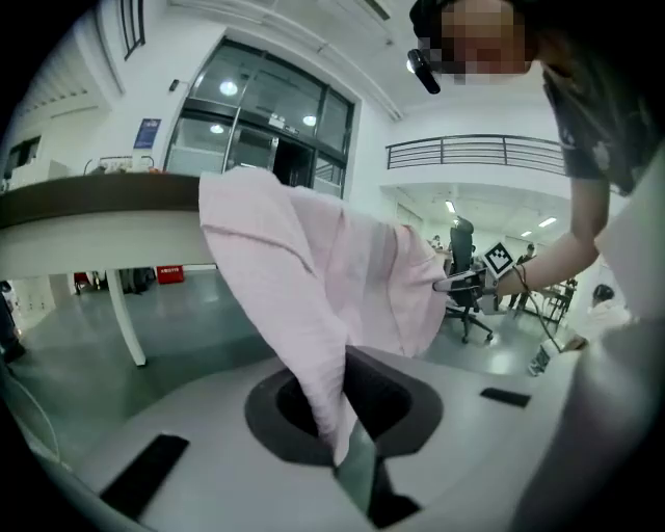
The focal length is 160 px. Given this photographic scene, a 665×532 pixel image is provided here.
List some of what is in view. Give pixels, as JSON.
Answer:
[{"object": "dress", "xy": [312, 281]}]

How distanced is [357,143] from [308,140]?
130.2 centimetres

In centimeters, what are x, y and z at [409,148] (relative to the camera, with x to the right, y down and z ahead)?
(203.0, -328.5, 342.6)

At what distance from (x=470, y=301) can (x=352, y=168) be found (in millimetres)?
3886

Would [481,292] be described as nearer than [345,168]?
Yes

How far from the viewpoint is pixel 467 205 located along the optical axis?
395.9 cm

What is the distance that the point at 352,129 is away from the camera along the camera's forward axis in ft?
10.52

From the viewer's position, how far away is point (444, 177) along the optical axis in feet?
9.53

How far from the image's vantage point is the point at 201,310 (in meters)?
1.12

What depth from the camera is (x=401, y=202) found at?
5093mm

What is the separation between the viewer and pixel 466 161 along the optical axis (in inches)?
100.10

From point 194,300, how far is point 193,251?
1.33 metres

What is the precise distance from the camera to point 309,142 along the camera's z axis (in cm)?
264.6

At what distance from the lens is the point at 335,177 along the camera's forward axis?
11.446 ft

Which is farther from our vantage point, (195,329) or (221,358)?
(195,329)

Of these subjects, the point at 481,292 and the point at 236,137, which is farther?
the point at 236,137

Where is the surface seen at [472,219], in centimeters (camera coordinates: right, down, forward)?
(542.7, -193.6, 492.3)

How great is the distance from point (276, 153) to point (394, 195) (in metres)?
3.71
